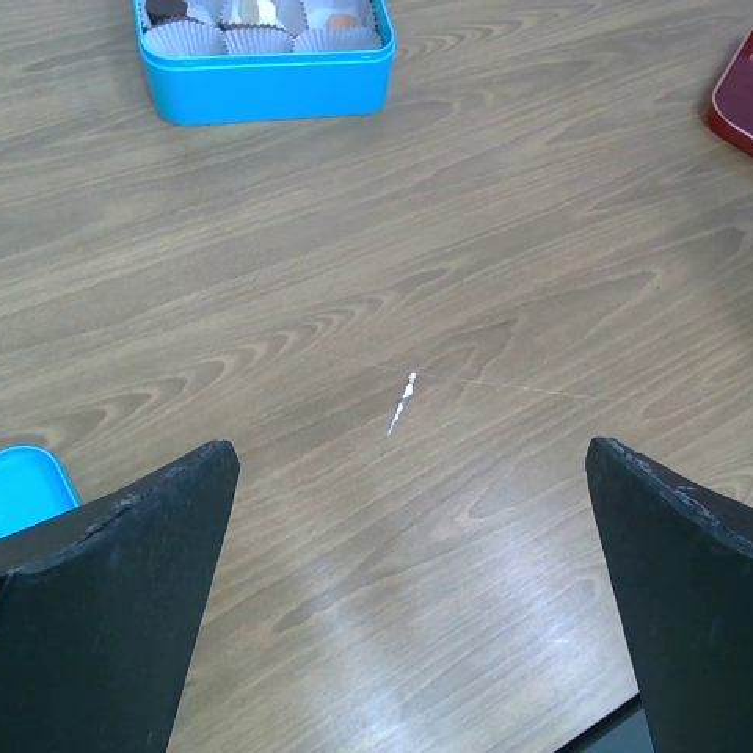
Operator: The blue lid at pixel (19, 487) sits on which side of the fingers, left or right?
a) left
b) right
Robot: a
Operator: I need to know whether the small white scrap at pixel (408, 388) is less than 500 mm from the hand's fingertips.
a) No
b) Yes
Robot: b
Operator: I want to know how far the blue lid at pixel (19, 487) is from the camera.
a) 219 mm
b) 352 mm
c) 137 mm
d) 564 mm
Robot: b
